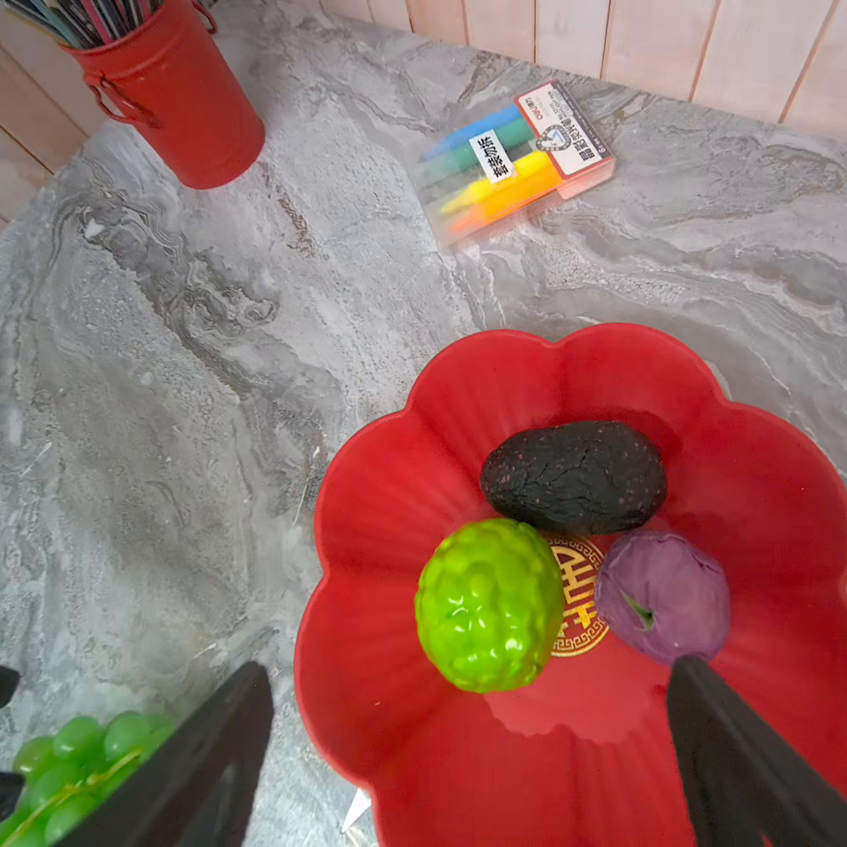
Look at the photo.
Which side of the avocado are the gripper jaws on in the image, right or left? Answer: Left
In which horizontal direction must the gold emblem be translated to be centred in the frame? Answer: Left
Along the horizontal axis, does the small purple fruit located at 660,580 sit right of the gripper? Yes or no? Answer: Yes
